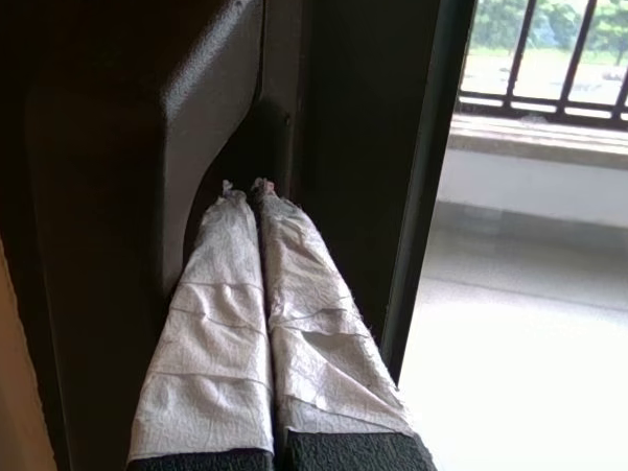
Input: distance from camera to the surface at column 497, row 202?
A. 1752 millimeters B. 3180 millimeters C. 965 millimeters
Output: A.
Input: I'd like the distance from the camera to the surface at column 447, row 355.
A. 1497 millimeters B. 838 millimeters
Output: A.
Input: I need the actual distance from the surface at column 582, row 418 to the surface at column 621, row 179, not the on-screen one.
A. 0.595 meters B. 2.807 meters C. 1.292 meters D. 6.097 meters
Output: A.
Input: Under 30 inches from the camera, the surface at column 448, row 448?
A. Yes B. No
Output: B.
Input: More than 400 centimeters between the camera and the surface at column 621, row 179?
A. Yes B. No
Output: B.
